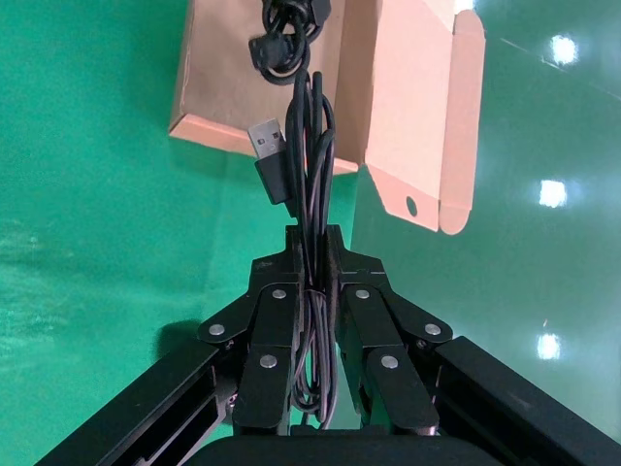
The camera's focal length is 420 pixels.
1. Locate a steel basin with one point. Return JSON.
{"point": null}
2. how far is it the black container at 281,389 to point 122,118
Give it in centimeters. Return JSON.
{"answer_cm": null}
3. At which pixel can you see the USB plug, and how far away, in centimeters? Return JSON.
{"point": [268, 156], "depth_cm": 14.8}
